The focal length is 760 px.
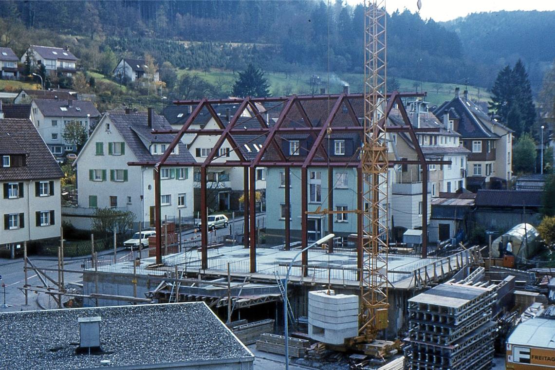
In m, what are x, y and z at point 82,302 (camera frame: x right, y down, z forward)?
(-9.32, 5.62, 36.44)

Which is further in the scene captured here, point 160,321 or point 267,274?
point 267,274

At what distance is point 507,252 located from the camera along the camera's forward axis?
132ft

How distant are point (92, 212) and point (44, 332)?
34887 millimetres

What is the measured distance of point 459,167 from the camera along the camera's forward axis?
6500cm

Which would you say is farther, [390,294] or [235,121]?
[235,121]

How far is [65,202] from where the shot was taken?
59000mm

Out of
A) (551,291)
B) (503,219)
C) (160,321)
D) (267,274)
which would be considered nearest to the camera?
(160,321)

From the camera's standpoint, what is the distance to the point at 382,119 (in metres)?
33.4

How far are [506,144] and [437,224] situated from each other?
26.8 meters

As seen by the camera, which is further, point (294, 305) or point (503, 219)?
point (503, 219)

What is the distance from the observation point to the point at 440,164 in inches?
1476

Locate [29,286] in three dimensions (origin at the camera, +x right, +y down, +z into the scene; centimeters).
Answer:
(-1188, 485, 3659)

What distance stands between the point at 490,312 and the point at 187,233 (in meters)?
31.4

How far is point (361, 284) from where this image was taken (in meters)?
30.8

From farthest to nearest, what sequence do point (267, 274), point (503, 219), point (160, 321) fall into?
point (503, 219) > point (267, 274) > point (160, 321)

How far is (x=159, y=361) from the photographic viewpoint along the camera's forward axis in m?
18.0

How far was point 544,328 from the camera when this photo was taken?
24.5 metres

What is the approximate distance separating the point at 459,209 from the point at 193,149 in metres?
29.0

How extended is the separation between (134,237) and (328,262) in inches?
740

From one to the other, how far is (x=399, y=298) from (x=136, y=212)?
2872cm

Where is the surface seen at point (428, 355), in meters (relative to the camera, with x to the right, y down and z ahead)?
(4.97, 5.60, 25.09)

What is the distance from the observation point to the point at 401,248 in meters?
41.7
